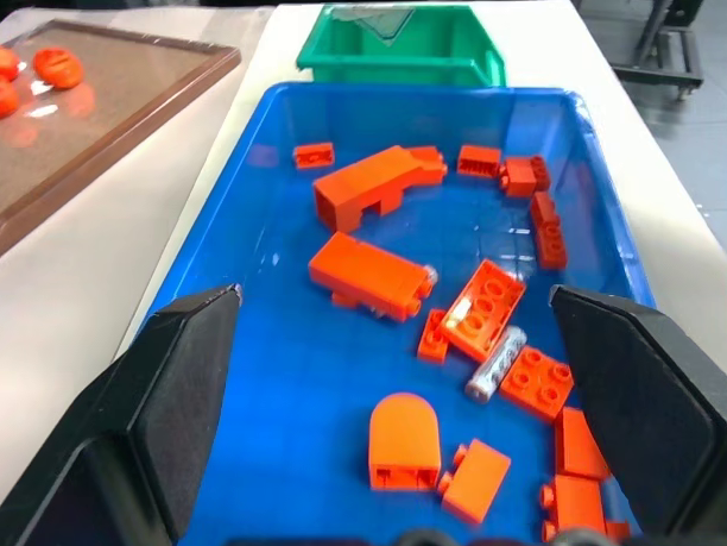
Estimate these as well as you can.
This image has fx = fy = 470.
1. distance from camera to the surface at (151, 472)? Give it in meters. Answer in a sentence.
The surface at (151, 472) lies at roughly 0.061 m from the camera.
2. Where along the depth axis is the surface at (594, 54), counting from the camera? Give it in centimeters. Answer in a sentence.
The surface at (594, 54) lies at roughly 51.9 cm from the camera.
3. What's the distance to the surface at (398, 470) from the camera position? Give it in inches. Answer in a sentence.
From where the picture was taken, the surface at (398, 470) is about 7.9 in away.
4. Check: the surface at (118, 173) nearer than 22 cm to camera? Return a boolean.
False
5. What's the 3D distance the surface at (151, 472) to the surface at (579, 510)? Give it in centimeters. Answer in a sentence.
The segment joining the surface at (151, 472) and the surface at (579, 510) has a length of 18.2 cm.
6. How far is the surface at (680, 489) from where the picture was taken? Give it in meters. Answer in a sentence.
From where the picture was taken, the surface at (680, 489) is about 0.064 m away.
